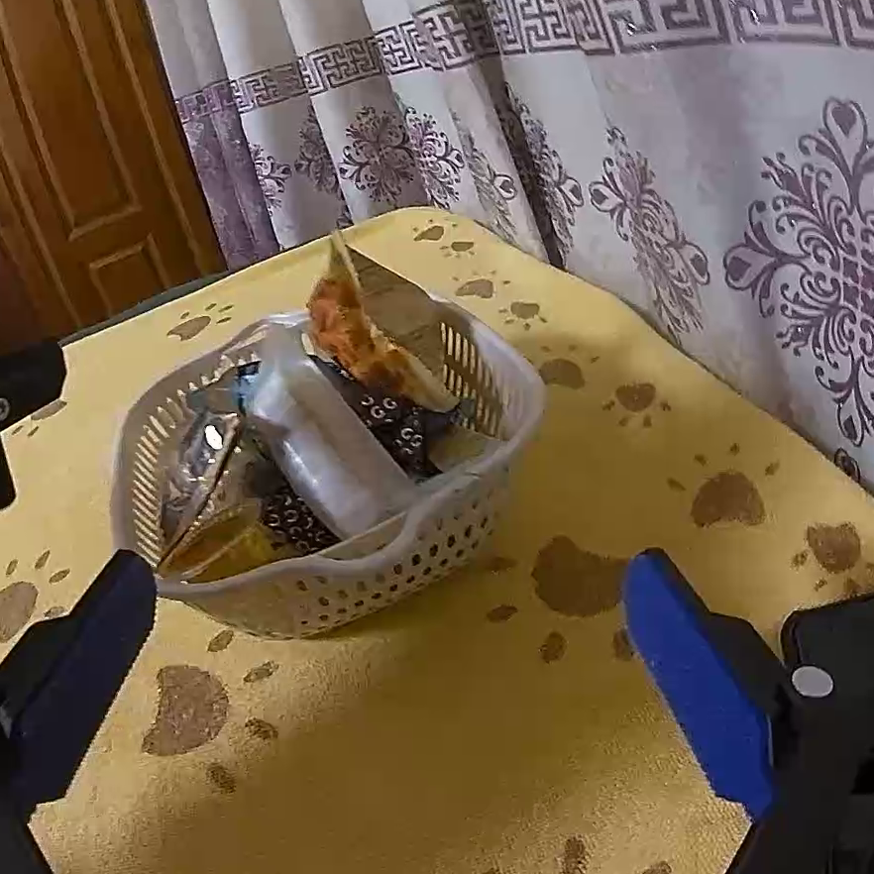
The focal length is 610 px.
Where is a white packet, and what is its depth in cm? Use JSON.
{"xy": [332, 461], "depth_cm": 19.8}
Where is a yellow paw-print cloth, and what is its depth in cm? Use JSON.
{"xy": [453, 811], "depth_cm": 15.9}
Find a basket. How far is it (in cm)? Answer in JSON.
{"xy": [366, 573], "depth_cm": 16.7}
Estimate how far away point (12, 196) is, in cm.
116.1
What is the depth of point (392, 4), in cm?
49.7
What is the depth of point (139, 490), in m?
0.241
